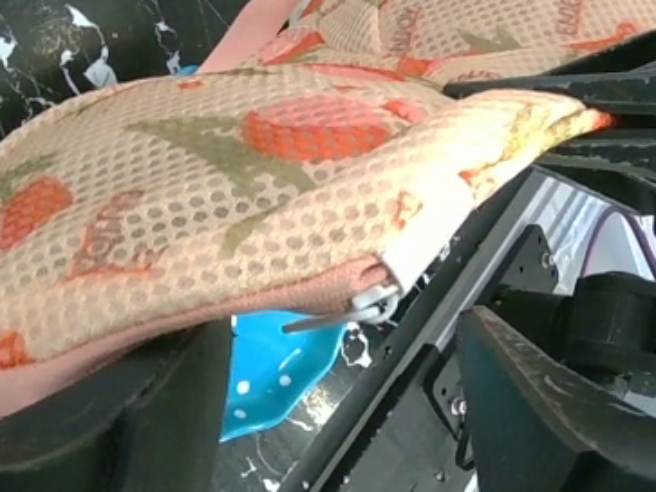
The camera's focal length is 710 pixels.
Q: how far away is the surface at (416,15) from the camera in this shot
Answer in centimeters. Roughly is fine. Say it as you would aloud.
A: Nineteen centimetres.
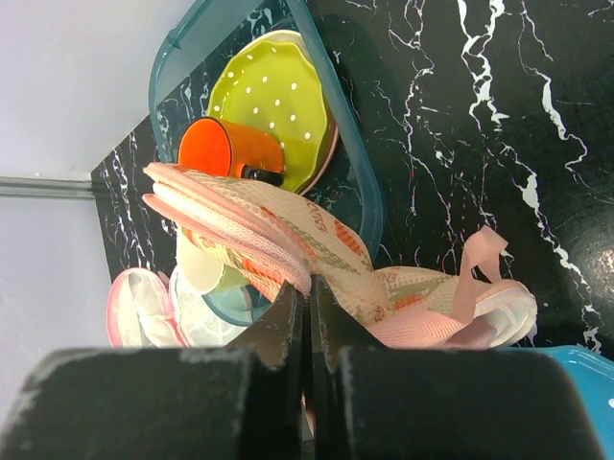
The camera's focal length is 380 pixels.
Q: how far away is the surface at (540,143) from the camera in this shot
Answer in centimeters. Roughly is fine. Say it as you would aloud.
A: Thirty centimetres.
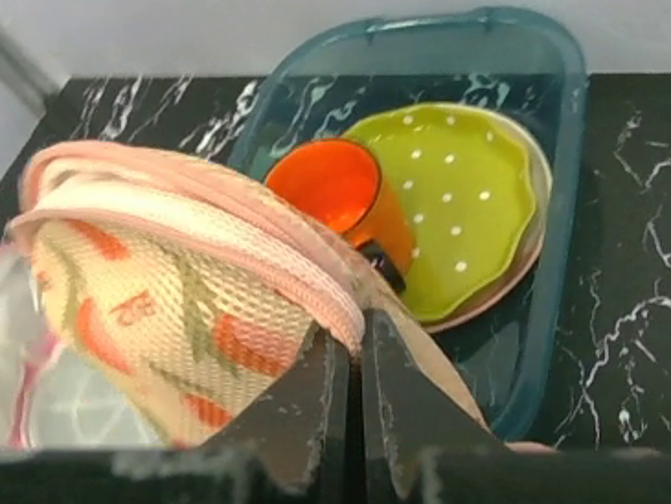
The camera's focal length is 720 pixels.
Q: how far away is the surface at (140,43) from the camera in this shot
Answer in centimeters. Roughly is fine. Say it as you would aloud.
A: Seventy-five centimetres.
